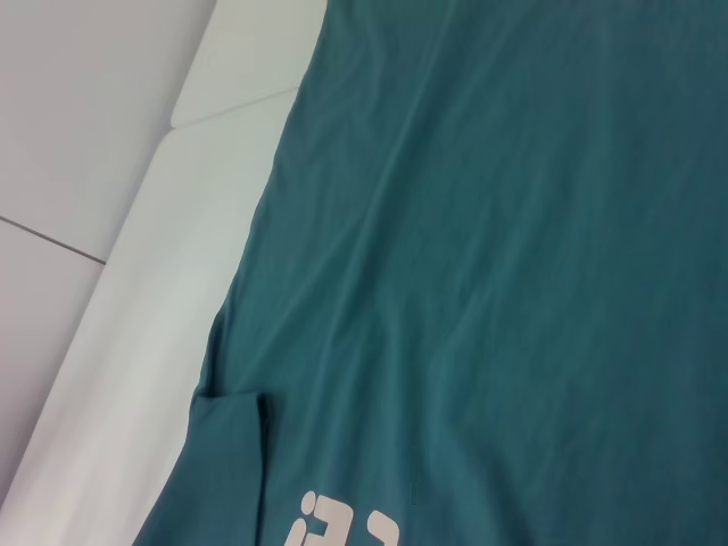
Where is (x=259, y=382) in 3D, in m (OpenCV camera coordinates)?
(-0.076, 0.074, 0.476)

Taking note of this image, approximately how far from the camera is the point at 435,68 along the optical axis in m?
0.477

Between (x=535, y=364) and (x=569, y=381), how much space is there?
2.0cm

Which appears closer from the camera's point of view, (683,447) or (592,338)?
(683,447)

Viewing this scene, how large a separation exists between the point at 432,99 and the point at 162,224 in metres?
0.396

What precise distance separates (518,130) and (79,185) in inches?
23.88

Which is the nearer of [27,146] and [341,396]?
[341,396]

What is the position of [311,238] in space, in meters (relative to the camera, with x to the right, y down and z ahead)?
(-0.044, -0.028, 0.514)

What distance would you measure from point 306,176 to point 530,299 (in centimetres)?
26.4

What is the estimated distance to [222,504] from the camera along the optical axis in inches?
17.68

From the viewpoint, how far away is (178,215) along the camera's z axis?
730mm

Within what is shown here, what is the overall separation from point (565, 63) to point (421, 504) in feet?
0.832

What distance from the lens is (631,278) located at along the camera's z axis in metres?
0.307

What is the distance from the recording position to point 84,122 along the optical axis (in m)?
0.828

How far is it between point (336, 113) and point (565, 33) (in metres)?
0.210

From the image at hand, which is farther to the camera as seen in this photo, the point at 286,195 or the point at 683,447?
the point at 286,195

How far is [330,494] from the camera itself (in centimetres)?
37.8

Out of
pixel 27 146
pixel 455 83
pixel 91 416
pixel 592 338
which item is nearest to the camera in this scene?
pixel 592 338

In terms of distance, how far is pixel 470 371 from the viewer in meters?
0.352

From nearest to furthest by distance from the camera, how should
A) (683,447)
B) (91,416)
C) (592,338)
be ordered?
(683,447), (592,338), (91,416)

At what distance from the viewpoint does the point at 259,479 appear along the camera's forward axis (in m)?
0.435

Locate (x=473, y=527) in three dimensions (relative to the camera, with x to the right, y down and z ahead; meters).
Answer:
(0.047, 0.113, 0.314)

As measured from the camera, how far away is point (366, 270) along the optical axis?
433 mm
